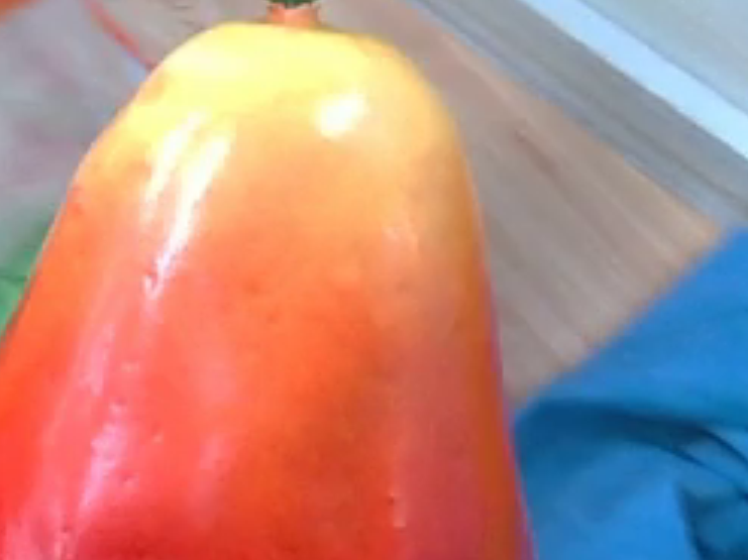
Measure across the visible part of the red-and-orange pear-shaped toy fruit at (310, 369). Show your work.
Real size ≈ 4.8 cm
Opposite edges: (46, 240), (514, 469)
Size in pixels = sqrt((514 - 46)^2 + (469 - 240)^2) = 521 px
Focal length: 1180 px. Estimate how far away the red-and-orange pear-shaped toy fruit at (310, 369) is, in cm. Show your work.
Distance = focal length * real size / size in pixels = 1180 * 4.8 / 521 = 10.9 cm
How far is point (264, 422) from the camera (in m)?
0.10
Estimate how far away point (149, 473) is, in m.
0.10
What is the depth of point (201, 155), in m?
0.10
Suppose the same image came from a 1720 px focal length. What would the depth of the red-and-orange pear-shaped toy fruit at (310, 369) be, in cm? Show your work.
Distance = focal length * real size / size in pixels = 1720 * 4.8 / 521 = 15.8 cm
